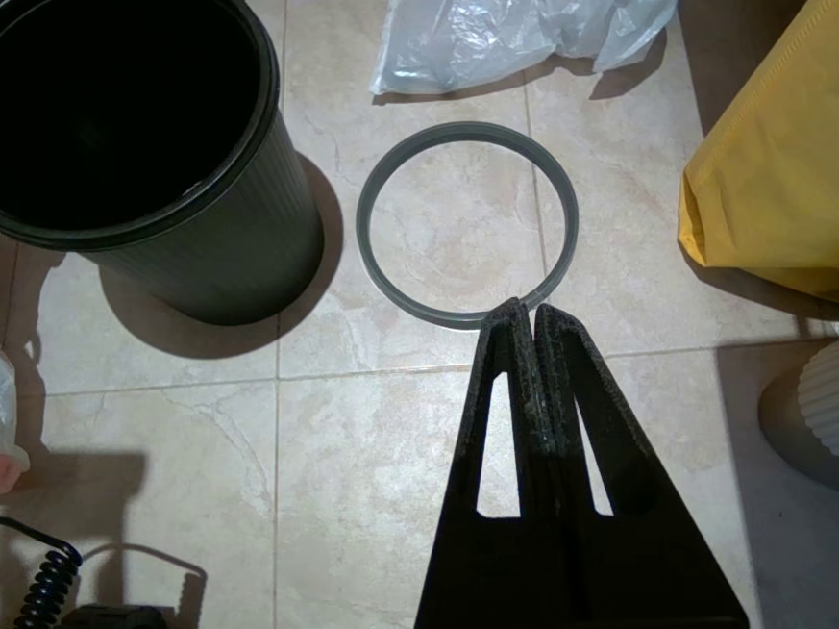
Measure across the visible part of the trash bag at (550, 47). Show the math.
Real span ~ 31.0 cm
Edges: (382, 47), (648, 47)
Span in the image = 648 - 382 = 266 px
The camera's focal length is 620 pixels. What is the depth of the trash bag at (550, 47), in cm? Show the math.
Depth = focal length * real span / span in the image = 620 * 31.0 / 266 = 72.3 cm
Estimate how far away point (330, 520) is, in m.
0.635
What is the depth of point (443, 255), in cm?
71.6
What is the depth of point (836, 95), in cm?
46.1
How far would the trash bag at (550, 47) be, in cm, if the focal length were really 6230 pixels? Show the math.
Depth = focal length * real span / span in the image = 6230 * 31.0 / 266 = 726.1 cm
